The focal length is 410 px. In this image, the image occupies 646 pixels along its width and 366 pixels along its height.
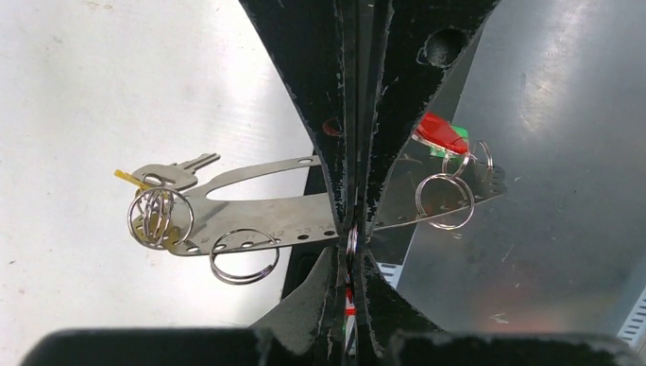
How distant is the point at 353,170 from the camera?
4.33 inches

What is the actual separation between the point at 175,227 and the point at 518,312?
474 millimetres

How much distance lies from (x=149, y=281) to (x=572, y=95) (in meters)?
0.48

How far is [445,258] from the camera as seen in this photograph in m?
0.46

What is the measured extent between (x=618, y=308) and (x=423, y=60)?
58.9 centimetres

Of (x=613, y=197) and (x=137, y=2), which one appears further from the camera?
(x=613, y=197)

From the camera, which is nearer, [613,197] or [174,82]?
[174,82]

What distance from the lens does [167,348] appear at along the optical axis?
0.110ft

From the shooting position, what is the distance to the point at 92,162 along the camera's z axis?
1.306ft

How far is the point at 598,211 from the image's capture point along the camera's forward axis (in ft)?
1.46

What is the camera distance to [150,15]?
0.36 metres

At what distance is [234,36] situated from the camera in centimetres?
36.6

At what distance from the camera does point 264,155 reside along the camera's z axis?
0.40 meters

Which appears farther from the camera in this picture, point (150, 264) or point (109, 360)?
point (150, 264)

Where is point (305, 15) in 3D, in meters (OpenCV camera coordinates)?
(-0.003, -0.030, 0.075)

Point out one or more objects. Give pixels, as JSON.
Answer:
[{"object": "red tag", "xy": [441, 132]}, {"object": "keyring", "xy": [216, 270]}, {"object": "split ring", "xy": [245, 255]}, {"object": "yellow tag", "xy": [126, 176]}]

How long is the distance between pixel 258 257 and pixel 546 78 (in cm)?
34.6

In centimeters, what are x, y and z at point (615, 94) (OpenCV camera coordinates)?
(30.0, -9.2, 39.9)
